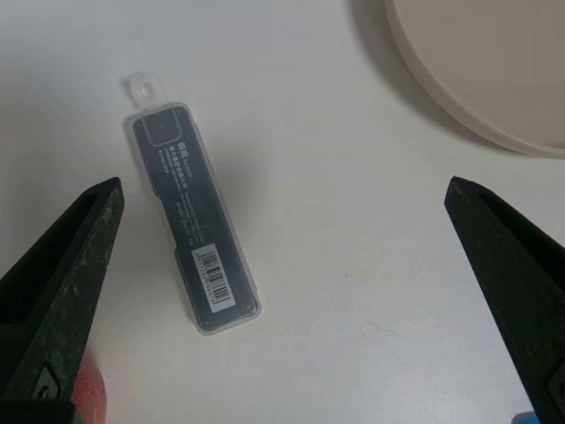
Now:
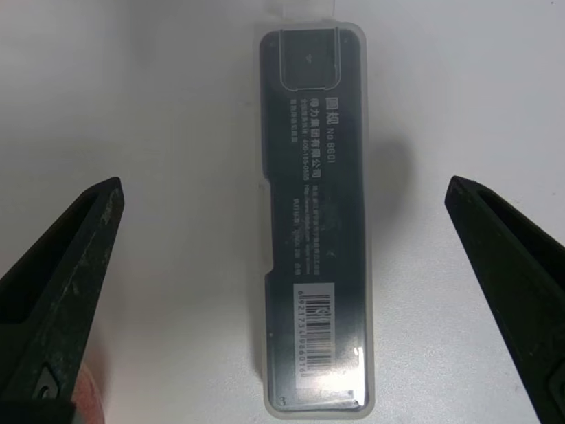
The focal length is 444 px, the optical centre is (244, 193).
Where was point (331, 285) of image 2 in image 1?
[213, 245]
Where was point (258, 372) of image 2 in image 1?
[189, 317]
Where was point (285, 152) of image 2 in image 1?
[163, 179]
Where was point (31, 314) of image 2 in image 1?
on the gripper
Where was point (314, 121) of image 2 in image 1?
[175, 158]
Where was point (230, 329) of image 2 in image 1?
[165, 294]
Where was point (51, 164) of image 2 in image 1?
[26, 235]
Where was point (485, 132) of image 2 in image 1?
[276, 137]
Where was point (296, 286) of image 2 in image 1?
[193, 251]
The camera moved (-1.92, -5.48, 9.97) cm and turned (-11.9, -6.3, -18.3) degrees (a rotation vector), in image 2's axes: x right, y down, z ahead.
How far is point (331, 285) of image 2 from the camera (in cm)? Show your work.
In image 1: (213, 245)
Lens distortion: small
Corrected for the turn = (213, 245) rotated by (11.9, 6.3, 18.3) degrees = (261, 149)
Shift in y = 149 - 285 = -136 px
Pixels from centre = 149 - 193 = -44 px
Depth = (focal length × move down - pixels from centre × move ahead) / shift = (444 × (-5.48) - (-44) × 9.97) / (-136) = (-2433.12 - (-438.68)) / (-136) = -1994.44 / (-136) = 14.7 cm
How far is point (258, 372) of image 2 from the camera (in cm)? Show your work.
In image 1: (189, 317)
Lens distortion: small
Corrected for the turn = (189, 317) rotated by (11.9, 6.3, 18.3) degrees = (218, 208)
Shift in y = 208 - 372 = -164 px
Pixels from centre = 208 - 193 = 15 px
Depth = (focal length × move down - pixels from centre × move ahead) / shift = (444 × (-5.48) - 15 × 9.97) / (-164) = (-2433.12 - 149.55) / (-164) = -2582.67 / (-164) = 15.7 cm
